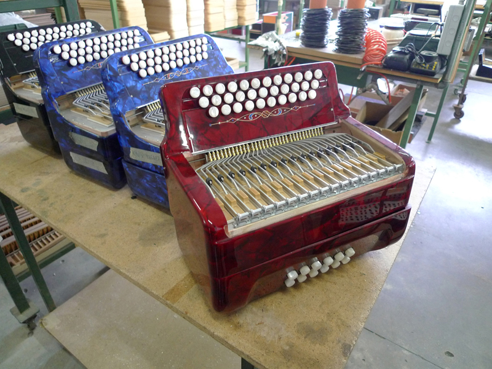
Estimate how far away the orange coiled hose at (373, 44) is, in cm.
235.4
